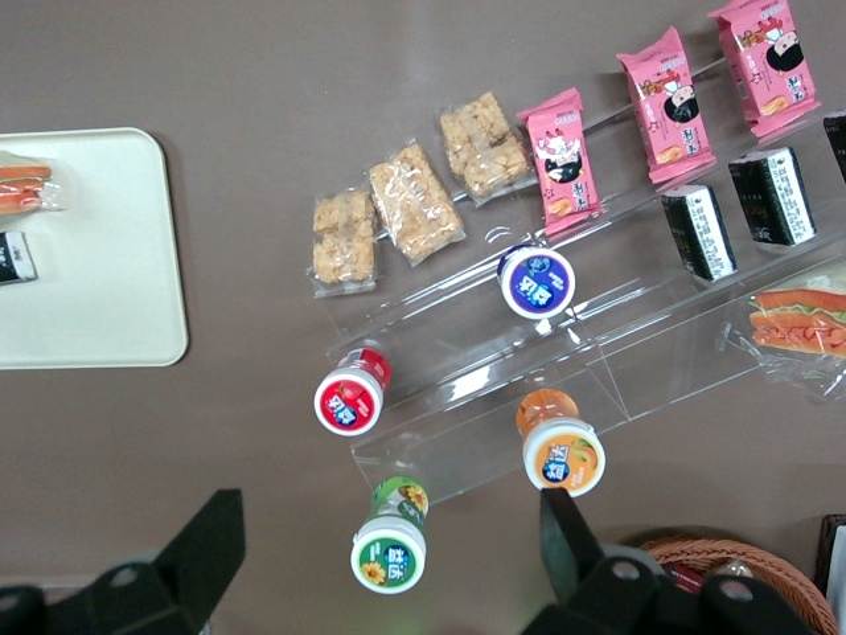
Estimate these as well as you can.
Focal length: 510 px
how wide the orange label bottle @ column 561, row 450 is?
Around 5.3 cm across.
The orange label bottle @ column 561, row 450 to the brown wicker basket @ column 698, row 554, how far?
Looks like 33.8 cm.
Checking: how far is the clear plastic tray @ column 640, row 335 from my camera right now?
That's 55.6 cm.
